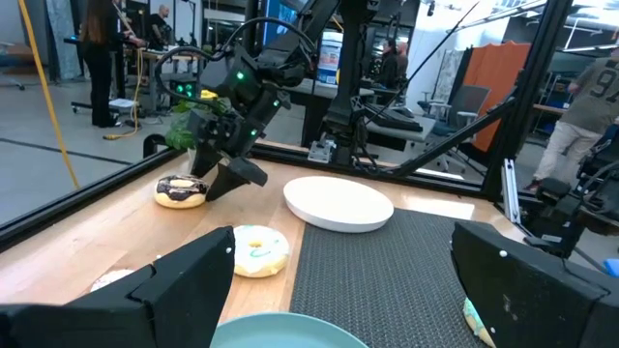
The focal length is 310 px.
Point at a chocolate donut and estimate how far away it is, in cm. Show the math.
Location: (181, 188)
Edge pixels: (156, 191), (206, 191)
Apparent size = 206 − 156 = 50 px
Physical size ≈ 7.4 cm
Depth = focal length × physical size / apparent size = 310 × 7.4 / 50 = 45.9 cm
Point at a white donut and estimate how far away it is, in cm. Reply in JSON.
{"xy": [263, 247], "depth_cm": 38.4}
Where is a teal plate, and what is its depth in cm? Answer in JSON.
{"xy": [274, 330], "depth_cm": 28.1}
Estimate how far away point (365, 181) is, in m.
0.73
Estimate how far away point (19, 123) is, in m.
3.10
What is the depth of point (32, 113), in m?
3.45
